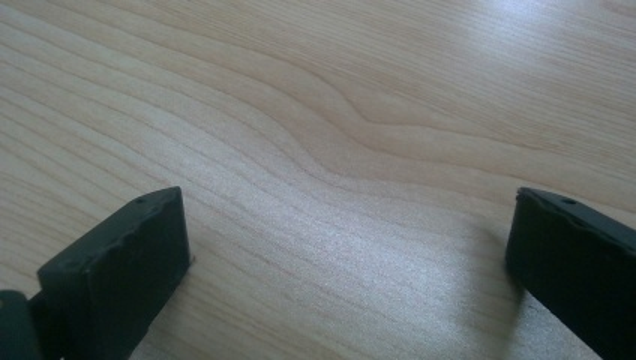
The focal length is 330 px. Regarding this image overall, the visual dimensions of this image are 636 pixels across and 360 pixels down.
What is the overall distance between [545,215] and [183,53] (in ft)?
0.450

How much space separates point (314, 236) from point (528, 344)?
2.58 inches

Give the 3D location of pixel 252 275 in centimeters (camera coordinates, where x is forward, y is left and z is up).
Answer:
(9.5, 1.9, -2.8)

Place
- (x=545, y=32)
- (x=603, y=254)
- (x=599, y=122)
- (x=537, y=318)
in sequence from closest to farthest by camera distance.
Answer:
(x=603, y=254), (x=537, y=318), (x=599, y=122), (x=545, y=32)

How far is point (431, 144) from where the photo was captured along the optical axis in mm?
115

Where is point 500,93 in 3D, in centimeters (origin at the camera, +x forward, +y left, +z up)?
(12.5, -7.0, 3.3)

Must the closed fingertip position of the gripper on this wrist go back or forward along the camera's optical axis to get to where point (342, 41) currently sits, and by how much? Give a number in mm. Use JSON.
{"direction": "forward", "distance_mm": 25}

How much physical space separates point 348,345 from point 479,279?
0.042 meters

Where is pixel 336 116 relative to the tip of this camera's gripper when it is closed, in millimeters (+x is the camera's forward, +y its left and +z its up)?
(8, 2, 30)

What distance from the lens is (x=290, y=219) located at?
10.3 cm

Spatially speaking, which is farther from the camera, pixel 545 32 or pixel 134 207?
pixel 545 32

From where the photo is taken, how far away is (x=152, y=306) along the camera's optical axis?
0.067 m

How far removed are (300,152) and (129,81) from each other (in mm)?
75

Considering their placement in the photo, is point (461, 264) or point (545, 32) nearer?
point (461, 264)

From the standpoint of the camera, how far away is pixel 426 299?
0.093 m

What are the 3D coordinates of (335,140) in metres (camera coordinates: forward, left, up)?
(0.116, -0.006, 0.014)

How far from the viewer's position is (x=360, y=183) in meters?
0.108

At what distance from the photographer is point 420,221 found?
0.336 feet

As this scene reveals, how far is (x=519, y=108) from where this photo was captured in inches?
4.78

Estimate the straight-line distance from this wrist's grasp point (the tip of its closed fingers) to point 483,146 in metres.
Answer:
0.053

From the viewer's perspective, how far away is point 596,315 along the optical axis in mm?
64

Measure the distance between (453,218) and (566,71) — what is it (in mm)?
84

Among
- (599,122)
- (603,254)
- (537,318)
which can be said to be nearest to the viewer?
(603,254)

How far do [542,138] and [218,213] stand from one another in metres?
0.115

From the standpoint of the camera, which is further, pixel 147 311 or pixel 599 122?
pixel 599 122

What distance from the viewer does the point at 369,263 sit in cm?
9.7

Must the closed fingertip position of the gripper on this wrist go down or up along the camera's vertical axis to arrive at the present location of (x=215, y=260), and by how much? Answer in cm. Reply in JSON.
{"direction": "down", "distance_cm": 1.8}
